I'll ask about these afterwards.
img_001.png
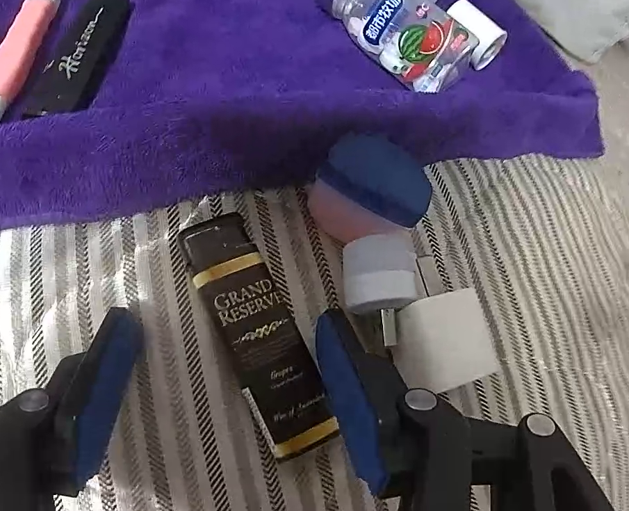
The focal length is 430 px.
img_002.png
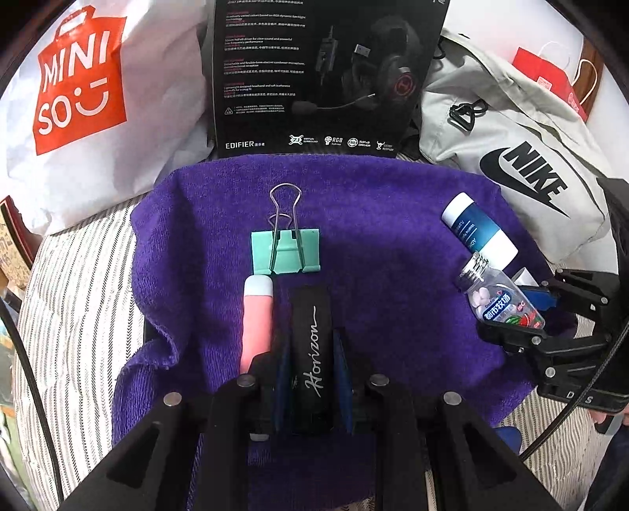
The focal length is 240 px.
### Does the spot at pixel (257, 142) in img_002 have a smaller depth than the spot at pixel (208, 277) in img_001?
no

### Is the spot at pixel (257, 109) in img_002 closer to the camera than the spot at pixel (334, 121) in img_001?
no

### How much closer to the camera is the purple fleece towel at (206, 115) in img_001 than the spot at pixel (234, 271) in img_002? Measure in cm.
3.2

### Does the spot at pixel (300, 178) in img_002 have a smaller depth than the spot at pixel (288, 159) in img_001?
no

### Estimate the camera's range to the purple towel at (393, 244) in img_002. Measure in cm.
17.7

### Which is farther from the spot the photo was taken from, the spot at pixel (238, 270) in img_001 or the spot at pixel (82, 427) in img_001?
spot at pixel (238, 270) in img_001

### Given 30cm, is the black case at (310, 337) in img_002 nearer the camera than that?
yes

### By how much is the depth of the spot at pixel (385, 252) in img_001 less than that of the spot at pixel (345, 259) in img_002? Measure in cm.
3.1

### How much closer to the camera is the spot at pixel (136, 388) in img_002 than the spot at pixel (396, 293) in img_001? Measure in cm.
5.6

